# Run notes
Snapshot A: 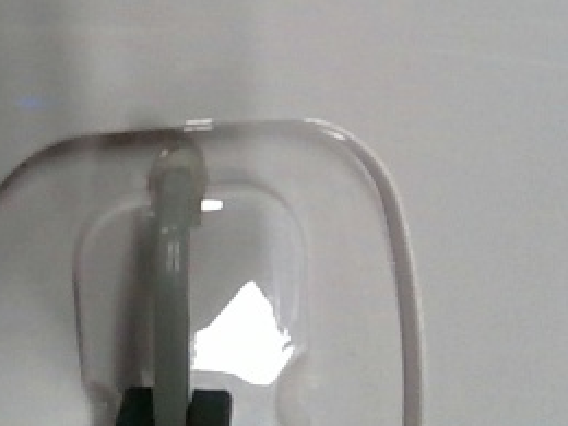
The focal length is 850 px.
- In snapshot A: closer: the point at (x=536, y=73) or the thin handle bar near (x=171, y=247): the thin handle bar near (x=171, y=247)
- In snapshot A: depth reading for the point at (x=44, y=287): 18cm
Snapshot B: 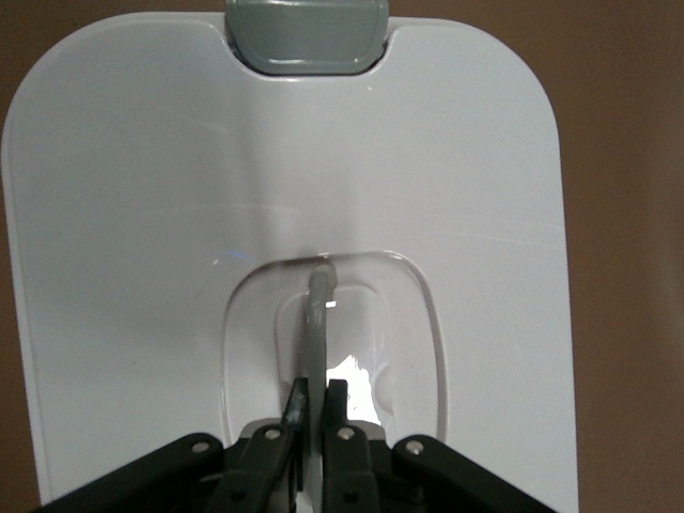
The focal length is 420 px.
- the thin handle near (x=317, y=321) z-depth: 16cm
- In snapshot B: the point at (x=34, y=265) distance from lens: 15cm
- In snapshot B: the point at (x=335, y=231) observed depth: 17cm
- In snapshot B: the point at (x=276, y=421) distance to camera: 15cm
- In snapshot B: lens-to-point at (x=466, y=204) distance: 18cm
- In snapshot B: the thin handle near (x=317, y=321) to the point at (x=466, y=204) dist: 8cm
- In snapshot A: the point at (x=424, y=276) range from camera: 20cm
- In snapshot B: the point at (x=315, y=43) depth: 16cm
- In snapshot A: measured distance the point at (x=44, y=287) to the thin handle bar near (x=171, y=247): 3cm
